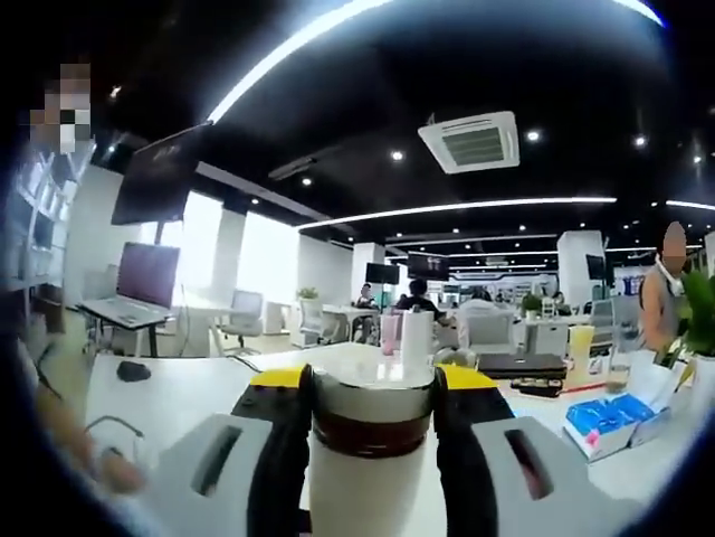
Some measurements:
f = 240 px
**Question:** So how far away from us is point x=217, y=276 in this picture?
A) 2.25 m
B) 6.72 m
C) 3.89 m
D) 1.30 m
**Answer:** C

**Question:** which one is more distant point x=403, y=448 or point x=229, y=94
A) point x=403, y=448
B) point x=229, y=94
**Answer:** B

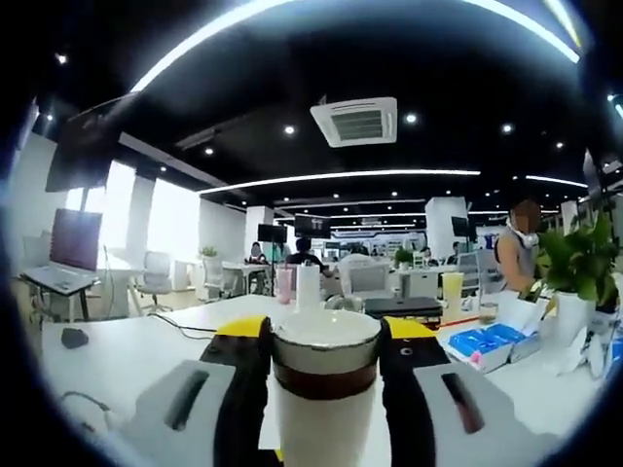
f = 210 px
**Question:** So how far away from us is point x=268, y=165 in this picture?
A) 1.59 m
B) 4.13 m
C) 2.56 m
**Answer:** B

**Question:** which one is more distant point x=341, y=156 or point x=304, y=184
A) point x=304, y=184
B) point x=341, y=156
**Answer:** A

